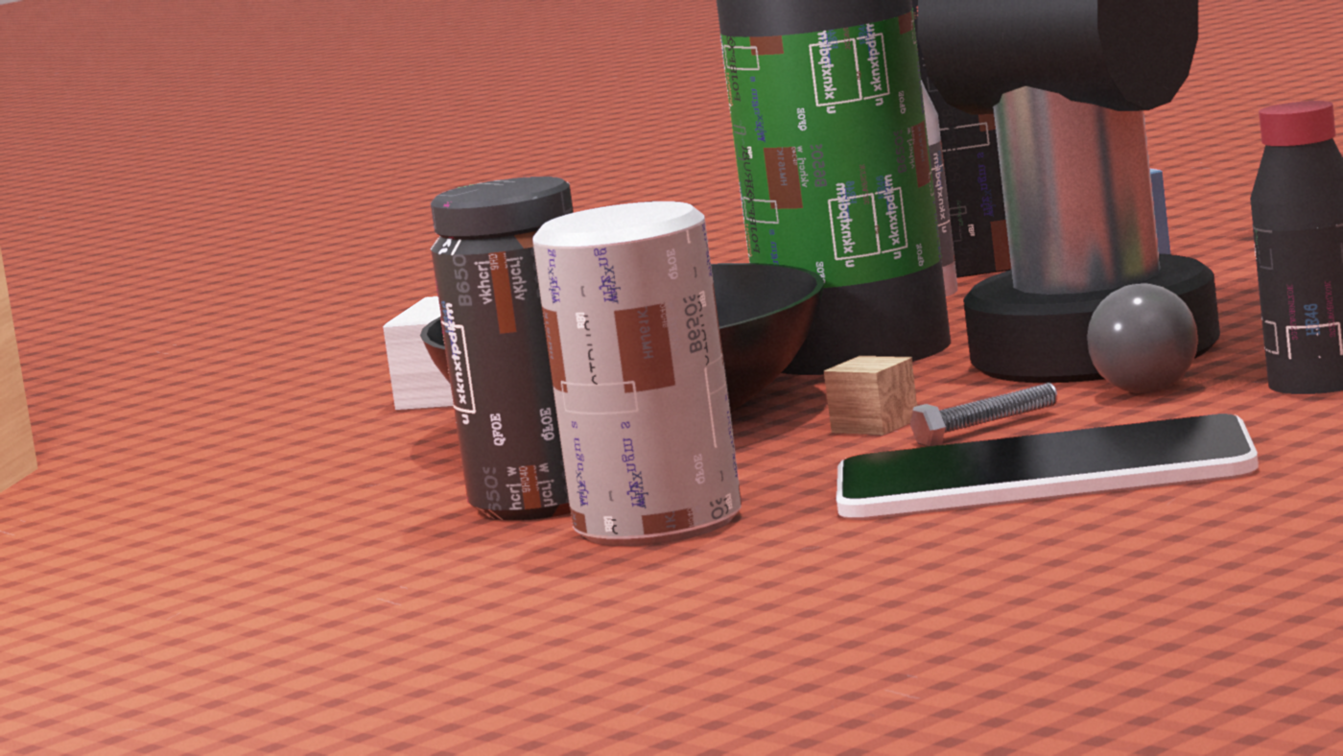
Query: Any idea how far the can at (638, 372) is from the bottle at (1300, 248), in m? Round it.
Result: 0.3 meters.
Query: Check whether the distance from the camera to the phone at (1045, 466) is below 0.8 meters.
Result: Nope.
Query: Work out whether pixel (895, 509) or pixel (663, 198) is the more distant one.
Result: Pixel (663, 198).
Query: depth from camera for the can at (638, 372)
I need it in m. Round it.
Result: 1.4 meters.
Query: Report the depth value at the jar at (501, 343). I need it in m. Round it.
Result: 1.4 meters.
Query: how far apart the jar at (501, 343) and the phone at (1045, 466)
I need it in m. Round it.
Result: 0.2 meters.
Query: Is pixel (780, 154) farther from the camera than pixel (492, 744)?
Result: Yep.
Query: Checking: how far is the bottle at (1300, 248) from my camera right now, in m? Round it.
Result: 1.5 meters.
